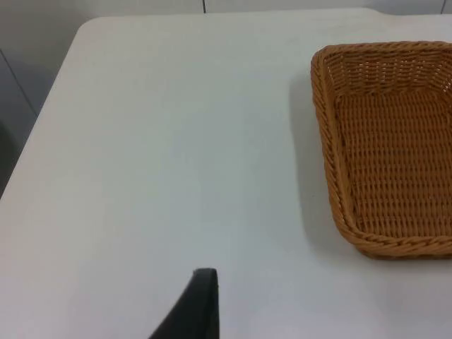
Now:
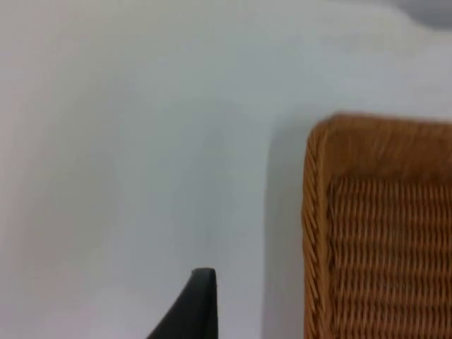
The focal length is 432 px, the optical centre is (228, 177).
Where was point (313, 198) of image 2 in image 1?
[320, 91]
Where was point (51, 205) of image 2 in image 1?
[145, 128]
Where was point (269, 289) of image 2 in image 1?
[299, 159]
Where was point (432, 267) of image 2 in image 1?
[418, 138]
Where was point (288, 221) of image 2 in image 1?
[308, 124]
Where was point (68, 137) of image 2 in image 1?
[152, 96]
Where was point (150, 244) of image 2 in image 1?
[213, 142]
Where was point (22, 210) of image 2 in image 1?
[128, 132]
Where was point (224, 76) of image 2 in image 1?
[252, 58]
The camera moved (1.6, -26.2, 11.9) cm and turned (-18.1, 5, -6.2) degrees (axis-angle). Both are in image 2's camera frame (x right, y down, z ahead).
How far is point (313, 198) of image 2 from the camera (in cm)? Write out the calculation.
Match in image 1: (320, 91)
Lens distortion: small
With the camera's turn undone = (320, 91) rotated by (18.1, -5, 6.2) degrees = (307, -53)
Parallax in y = -53 - 198 = -251 px
Pixels from centre = -53 - 177 = -230 px
Depth = (focal length * move down - pixels from centre * move ahead) / parallax = (432 * (-26.2) - (-230) * 11.9) / (-251) = (-11318.4 - (-2737)) / (-251) = -8581.4 / (-251) = 34.2 cm
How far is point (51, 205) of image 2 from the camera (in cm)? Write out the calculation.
Match in image 1: (145, 128)
Lens distortion: small
With the camera's turn undone = (145, 128) rotated by (18.1, -5, 6.2) degrees = (109, -36)
Parallax in y = -36 - 205 = -241 px
Pixels from centre = -36 - 177 = -213 px
Depth = (focal length * move down - pixels from centre * move ahead) / parallax = (432 * (-26.2) - (-213) * 11.9) / (-241) = (-11318.4 - (-2534.7)) / (-241) = -8783.7 / (-241) = 36.4 cm
